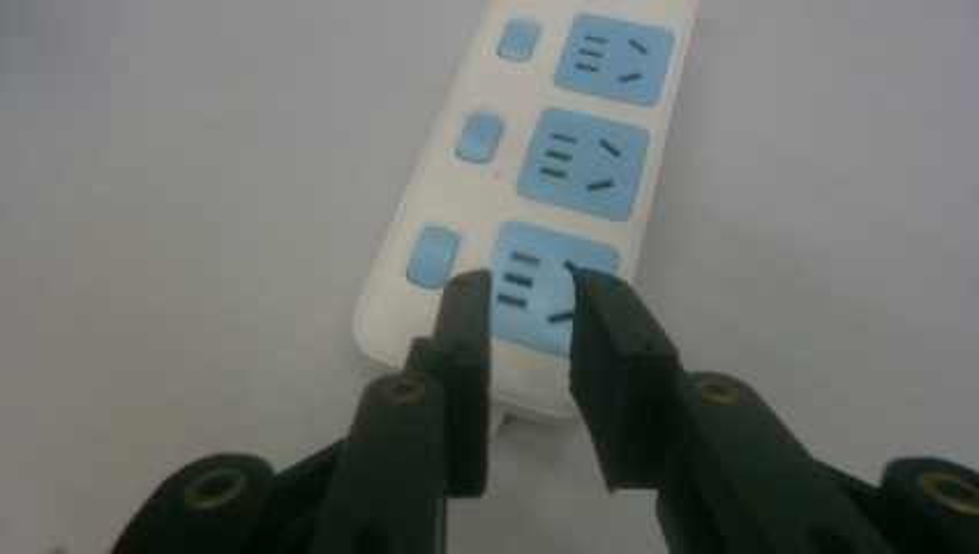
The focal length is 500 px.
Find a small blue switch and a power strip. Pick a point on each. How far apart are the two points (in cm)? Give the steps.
Small blue switch: pixel (437, 248), depth ≈ 14.3 cm
Power strip: pixel (527, 201), depth ≈ 14.7 cm
Difference in the image plane ≈ 2.9 cm
Depth difference = 14.7 - 14.3 = 0.4 cm
Total distance = √(difference in the image plane² + depth difference²) = √(2.9² + 0.4²) = 2.9 cm
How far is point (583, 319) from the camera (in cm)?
9.2
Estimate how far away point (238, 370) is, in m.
0.162
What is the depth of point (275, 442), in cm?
15.4
